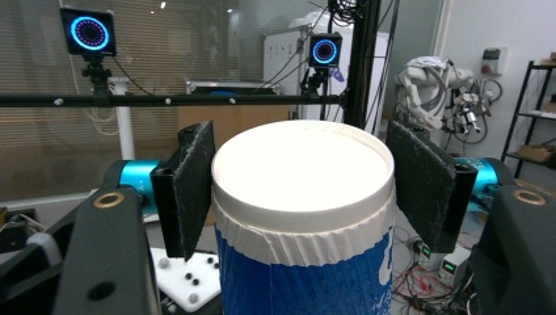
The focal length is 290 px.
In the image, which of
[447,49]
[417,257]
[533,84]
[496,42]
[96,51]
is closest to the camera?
[96,51]

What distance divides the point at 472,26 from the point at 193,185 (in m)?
3.87

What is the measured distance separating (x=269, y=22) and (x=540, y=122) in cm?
261.5

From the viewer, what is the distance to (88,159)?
2.20 metres

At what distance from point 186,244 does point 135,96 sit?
1069 millimetres

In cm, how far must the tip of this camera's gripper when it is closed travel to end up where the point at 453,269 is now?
181.3

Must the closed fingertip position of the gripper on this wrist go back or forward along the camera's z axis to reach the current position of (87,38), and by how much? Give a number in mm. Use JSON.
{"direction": "forward", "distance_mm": 709}

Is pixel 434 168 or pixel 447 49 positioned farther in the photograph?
pixel 447 49

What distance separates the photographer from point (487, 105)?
289.9 cm

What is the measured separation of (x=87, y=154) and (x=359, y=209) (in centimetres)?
258.3

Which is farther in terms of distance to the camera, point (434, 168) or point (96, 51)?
point (96, 51)

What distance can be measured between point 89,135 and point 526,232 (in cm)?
256.2

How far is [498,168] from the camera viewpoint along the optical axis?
0.08m

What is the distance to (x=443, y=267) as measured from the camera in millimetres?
1602

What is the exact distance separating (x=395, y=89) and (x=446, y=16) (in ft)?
3.54

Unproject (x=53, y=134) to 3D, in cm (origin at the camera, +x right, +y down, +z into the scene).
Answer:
(-162.7, -16.2, 204.5)

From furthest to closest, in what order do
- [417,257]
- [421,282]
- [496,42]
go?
[496,42], [417,257], [421,282]

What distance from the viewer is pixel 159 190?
73 millimetres

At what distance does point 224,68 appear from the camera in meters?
2.28

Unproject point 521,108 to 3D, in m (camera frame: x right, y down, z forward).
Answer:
(2.305, -0.461, 2.680)

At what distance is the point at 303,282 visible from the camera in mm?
75

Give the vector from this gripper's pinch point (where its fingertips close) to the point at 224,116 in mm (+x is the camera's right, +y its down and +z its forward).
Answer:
(-350, -268, 1720)

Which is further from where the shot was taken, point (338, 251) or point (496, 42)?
point (496, 42)

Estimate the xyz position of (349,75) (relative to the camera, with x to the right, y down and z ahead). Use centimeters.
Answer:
(31.4, -35.8, 125.3)

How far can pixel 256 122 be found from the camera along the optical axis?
6.262 feet

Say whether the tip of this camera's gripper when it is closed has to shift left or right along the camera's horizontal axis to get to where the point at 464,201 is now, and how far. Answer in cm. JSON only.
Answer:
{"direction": "right", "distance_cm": 4.0}

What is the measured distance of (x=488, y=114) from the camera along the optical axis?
281.8 centimetres
